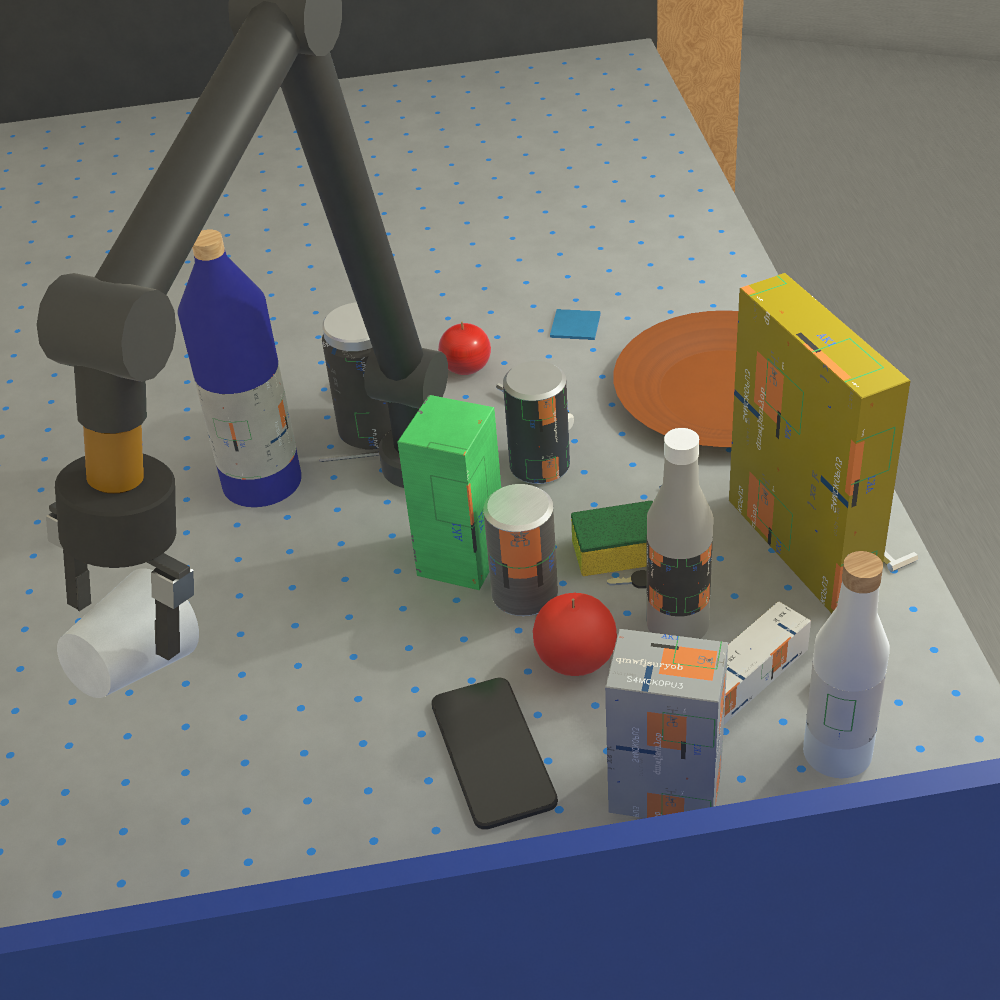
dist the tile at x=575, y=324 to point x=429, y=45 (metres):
0.8
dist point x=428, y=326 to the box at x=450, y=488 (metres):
0.5
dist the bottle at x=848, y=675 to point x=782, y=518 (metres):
0.3
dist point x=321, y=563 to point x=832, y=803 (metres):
0.7
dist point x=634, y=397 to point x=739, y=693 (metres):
0.5
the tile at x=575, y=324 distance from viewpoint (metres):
1.8
